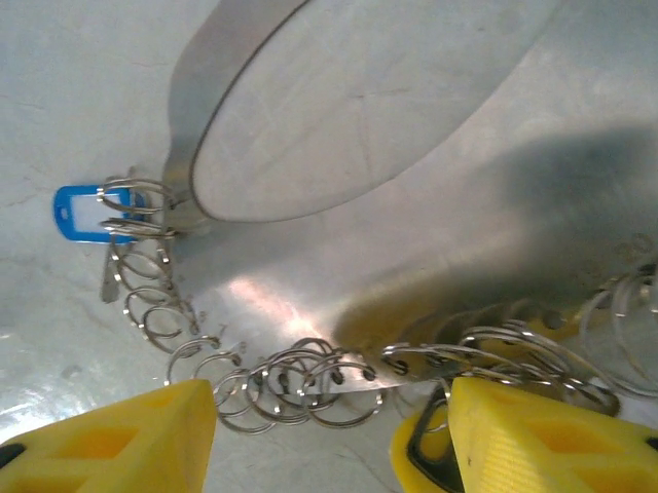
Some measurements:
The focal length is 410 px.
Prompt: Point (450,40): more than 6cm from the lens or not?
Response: yes

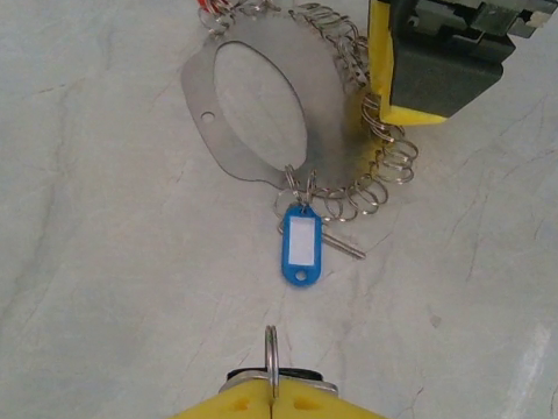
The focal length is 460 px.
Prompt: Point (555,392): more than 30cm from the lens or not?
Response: no

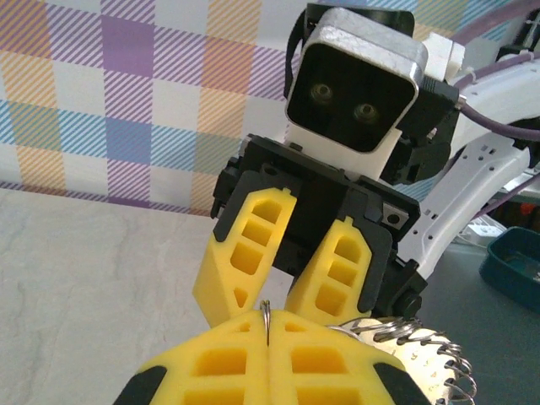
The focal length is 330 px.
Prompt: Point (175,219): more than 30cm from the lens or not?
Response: yes

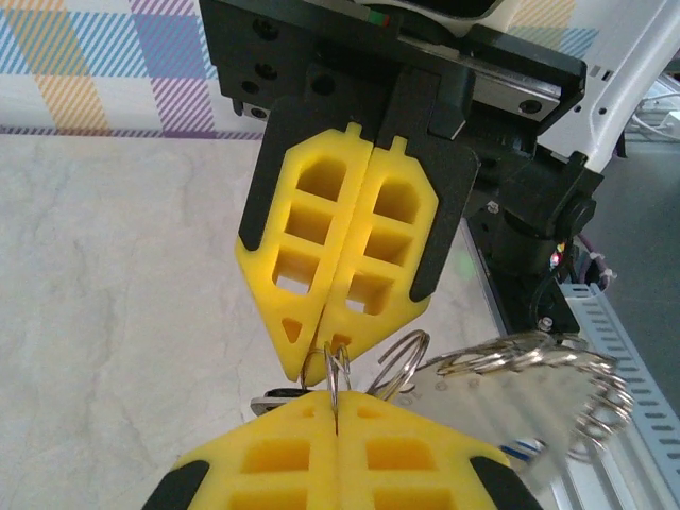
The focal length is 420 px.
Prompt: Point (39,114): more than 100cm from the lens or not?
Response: no

